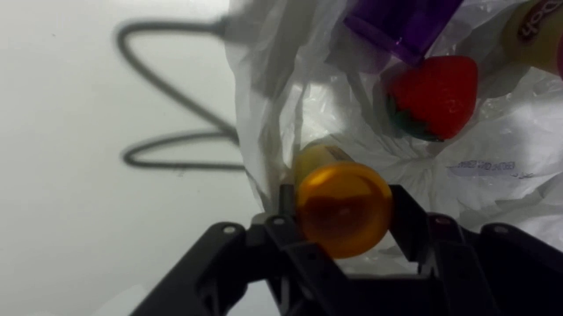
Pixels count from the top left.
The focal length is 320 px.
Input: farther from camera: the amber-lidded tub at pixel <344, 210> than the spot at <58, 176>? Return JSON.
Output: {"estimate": false}
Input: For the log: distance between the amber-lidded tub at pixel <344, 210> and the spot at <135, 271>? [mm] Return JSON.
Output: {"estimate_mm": 197}
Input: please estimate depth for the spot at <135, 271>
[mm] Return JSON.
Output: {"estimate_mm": 265}
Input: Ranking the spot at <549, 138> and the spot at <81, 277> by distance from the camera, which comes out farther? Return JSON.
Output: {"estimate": "spot at <81, 277>"}
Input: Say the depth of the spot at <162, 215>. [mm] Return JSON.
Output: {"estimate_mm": 241}
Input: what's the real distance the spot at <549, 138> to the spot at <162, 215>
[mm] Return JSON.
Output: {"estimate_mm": 278}
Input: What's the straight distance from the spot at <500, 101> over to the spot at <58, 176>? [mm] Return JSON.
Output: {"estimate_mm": 298}
